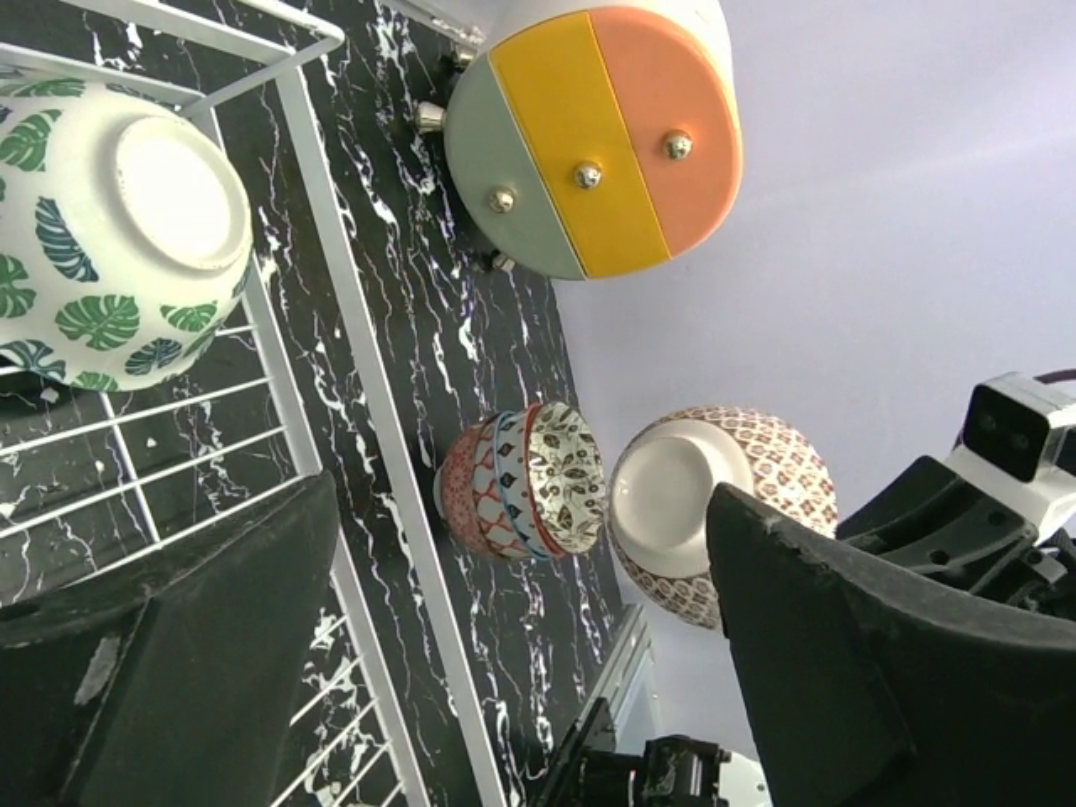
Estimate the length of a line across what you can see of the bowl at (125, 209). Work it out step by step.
True size ≈ 10.7 cm
Edge pixels: (126, 89), (126, 389)
Size in the image = 389 − 89 = 300 px
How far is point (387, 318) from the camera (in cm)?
49.4
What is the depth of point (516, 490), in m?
0.45
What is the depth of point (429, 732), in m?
0.47
